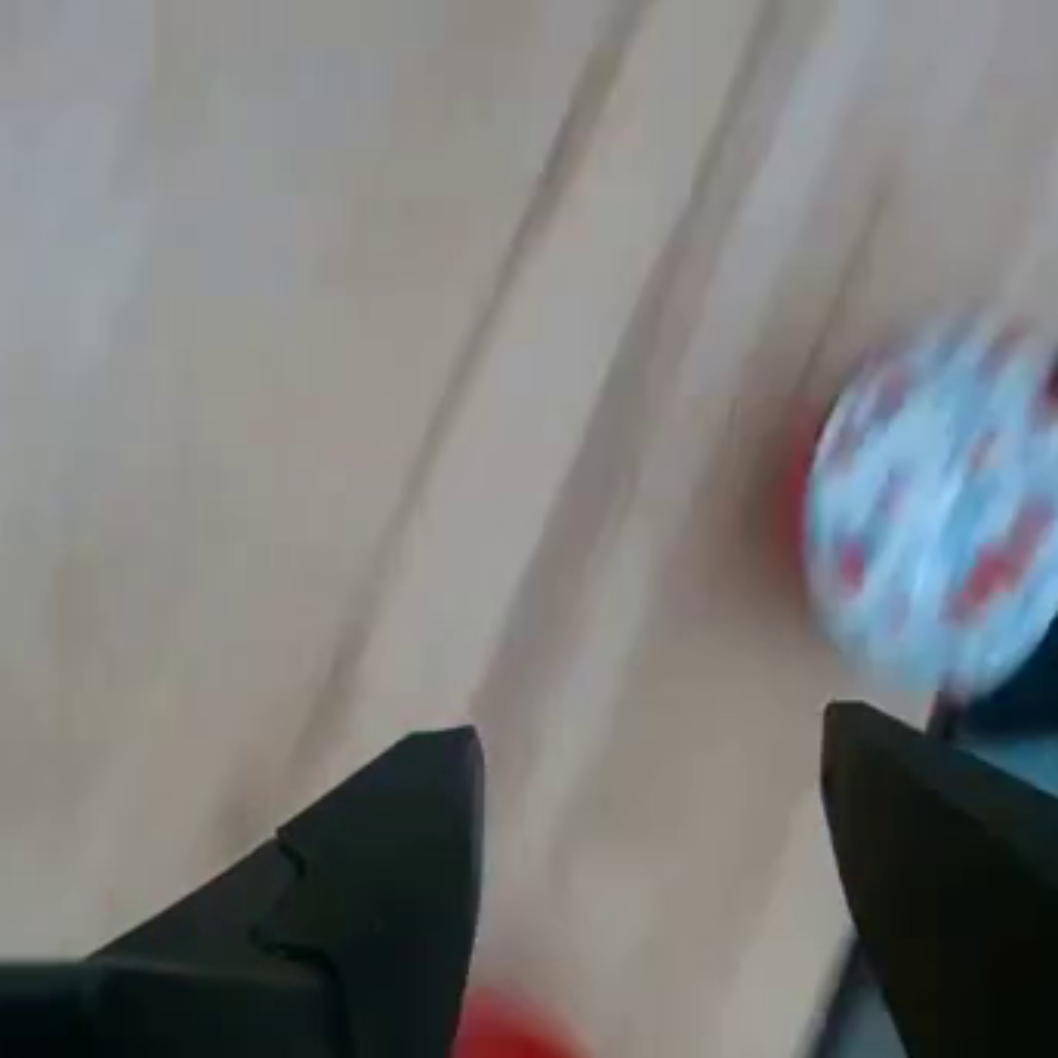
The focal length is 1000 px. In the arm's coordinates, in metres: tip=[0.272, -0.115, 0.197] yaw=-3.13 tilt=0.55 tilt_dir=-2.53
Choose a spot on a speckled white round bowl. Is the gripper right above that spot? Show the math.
Speckled white round bowl: pixel (951, 507)
Spot straight below the gripper: (272, 601)
Error right in the picture: about 0.223 m
Error up in the picture: about 0.027 m
Picture right, in the arm's axes = (cos(yaw), sin(yaw)) = (cos(-3.13), sin(-3.13)) = (-1.000, -0.012)
Picture up, in the arm's axes = (-sin(yaw), cos(yaw)) = (0.012, -1.000)
Move = error right * picture right + error up * picture up = 0.223 * (-1.000, -0.012) + 0.027 * (0.012, -1.000) = (-0.223, -0.030) m
Target = tip + move = (0.272, -0.115) + (-0.223, -0.030) = (0.049, -0.145) m
Length of the move = sqrt((-0.223)^2 + (-0.030)^2) = 0.225 m
Lined up (within 0.02 m)? 0.225 >= 0.02, so no
